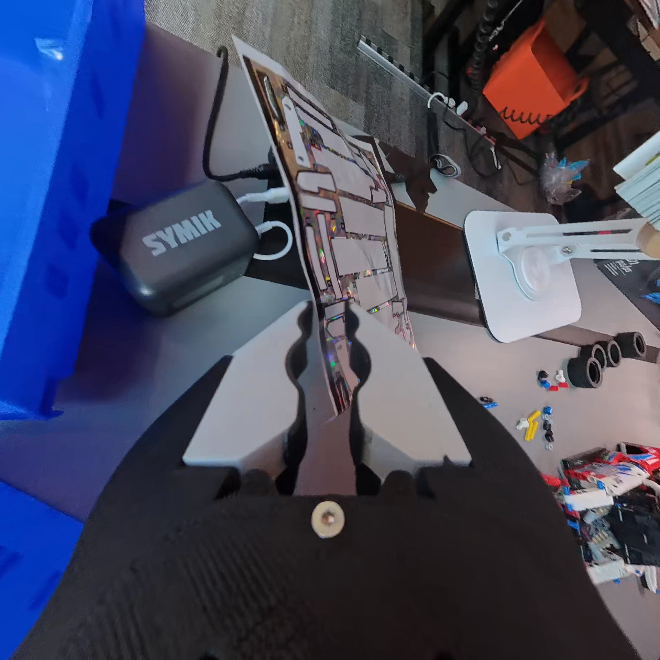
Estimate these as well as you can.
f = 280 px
true distance the spot at (531, 4) to the spot at (284, 169) ... 220.3 centimetres.
camera range to the spot at (531, 4) ... 135.7 centimetres.
distance camera to the spot at (117, 167) ... 18.7 centimetres.
the spot at (370, 7) depth (from camera) ... 133.7 centimetres.
lens-to-spot at (657, 540) distance ... 28.7 centimetres.
the spot at (284, 169) camera range ... 12.5 centimetres.
